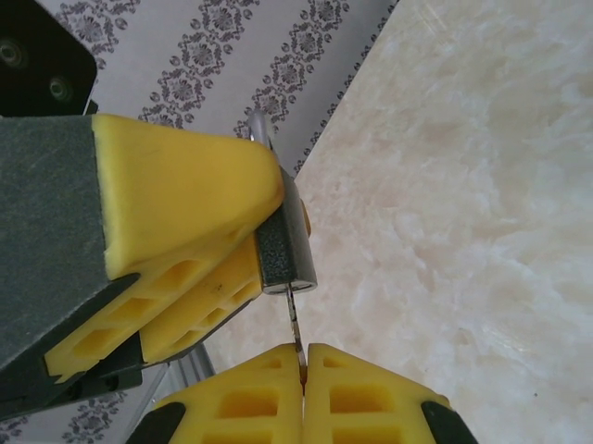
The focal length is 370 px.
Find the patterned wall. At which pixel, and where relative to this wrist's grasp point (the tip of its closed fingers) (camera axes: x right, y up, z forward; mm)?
(213, 65), offset (-128, 281, 460)

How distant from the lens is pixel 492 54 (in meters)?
0.39

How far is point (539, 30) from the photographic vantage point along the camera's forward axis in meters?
0.36

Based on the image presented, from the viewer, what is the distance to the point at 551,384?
9.59 inches

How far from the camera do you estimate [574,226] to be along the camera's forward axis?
27.0 cm

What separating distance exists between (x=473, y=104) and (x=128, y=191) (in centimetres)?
40.4

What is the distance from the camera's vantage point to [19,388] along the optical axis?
0.231 ft

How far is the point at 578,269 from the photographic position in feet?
0.85

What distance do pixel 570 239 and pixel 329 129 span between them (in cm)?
38.0

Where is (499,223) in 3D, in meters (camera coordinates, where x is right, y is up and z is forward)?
(0.176, 0.002, 0.314)

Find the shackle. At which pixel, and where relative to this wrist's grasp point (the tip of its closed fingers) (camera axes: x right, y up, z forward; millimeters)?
(259, 125), offset (-10, 61, 0)

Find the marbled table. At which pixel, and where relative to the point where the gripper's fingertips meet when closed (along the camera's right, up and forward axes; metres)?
[463, 185], offset (0.163, 0.075, 0.263)

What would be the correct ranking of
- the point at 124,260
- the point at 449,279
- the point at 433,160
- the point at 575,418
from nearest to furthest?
the point at 124,260, the point at 575,418, the point at 449,279, the point at 433,160

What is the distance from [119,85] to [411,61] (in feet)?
1.33

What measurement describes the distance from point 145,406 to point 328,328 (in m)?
0.46

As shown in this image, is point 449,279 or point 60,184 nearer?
point 60,184

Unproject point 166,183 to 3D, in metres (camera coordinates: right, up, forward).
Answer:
(-0.025, 0.008, 0.071)

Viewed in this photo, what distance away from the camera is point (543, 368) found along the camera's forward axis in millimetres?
250

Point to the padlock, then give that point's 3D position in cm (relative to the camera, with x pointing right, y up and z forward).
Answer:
(283, 250), at (-0.3, -0.5, 8.0)

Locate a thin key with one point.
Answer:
[295,319]

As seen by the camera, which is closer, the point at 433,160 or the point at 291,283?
the point at 291,283

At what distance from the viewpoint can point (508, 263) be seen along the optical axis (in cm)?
29.5
